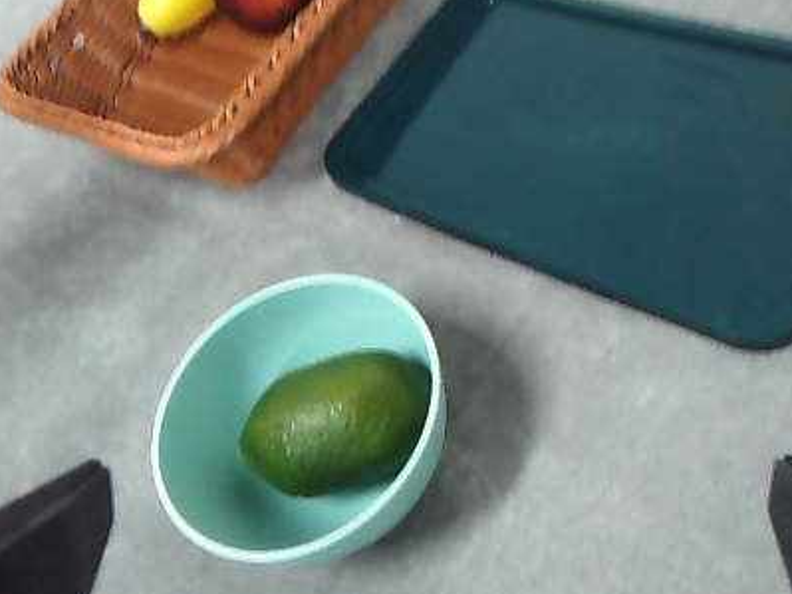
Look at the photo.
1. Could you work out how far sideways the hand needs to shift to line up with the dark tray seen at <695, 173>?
5 in right.
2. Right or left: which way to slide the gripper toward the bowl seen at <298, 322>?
Left.
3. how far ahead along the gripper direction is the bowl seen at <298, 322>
Approx. 10 in.
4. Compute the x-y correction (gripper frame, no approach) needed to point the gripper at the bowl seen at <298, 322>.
2 in left, 4 in down.
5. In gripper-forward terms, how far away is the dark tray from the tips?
Approx. 12 in.
